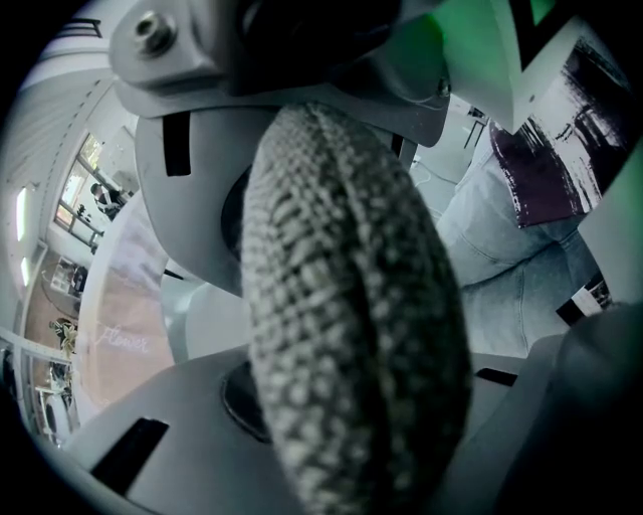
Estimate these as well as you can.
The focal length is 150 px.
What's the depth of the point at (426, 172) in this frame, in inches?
46.1 inches or so.
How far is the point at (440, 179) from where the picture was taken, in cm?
Depth: 112.0 centimeters.
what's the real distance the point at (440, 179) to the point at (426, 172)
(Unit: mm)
147 millimeters
